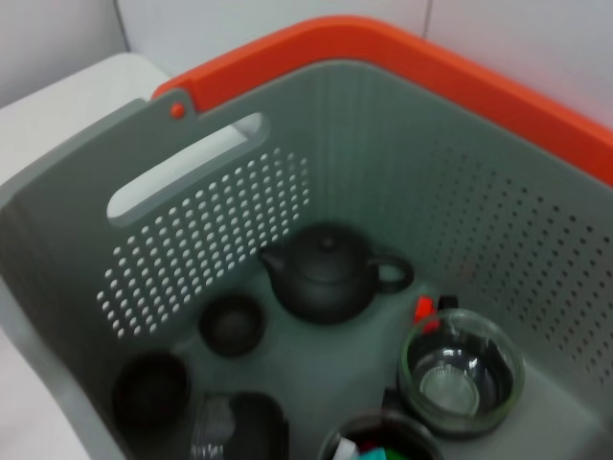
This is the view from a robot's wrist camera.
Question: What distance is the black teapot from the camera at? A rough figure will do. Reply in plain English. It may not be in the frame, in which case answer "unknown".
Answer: From where the picture was taken, the black teapot is about 0.39 meters away.

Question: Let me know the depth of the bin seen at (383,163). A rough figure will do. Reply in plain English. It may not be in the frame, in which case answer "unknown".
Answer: The z-distance from the camera to the bin seen at (383,163) is 0.39 meters.

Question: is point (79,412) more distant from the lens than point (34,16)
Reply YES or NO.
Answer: NO.

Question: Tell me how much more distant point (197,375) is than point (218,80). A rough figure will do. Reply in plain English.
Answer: Subtracting the depth of point (218,80) from that of point (197,375) gives 0.09 meters.

